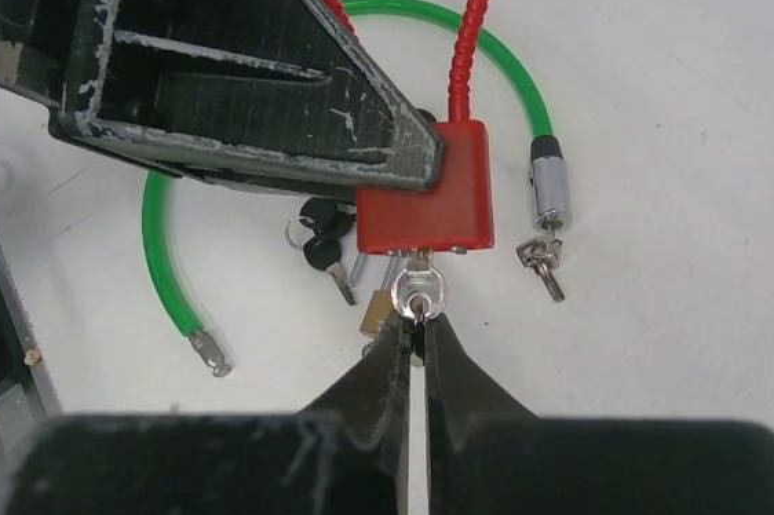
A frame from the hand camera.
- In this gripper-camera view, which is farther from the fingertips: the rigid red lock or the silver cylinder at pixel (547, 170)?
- the silver cylinder
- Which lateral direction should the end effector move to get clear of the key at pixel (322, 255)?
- right
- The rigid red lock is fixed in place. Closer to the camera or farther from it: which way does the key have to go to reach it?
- closer
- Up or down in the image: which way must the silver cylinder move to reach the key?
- down
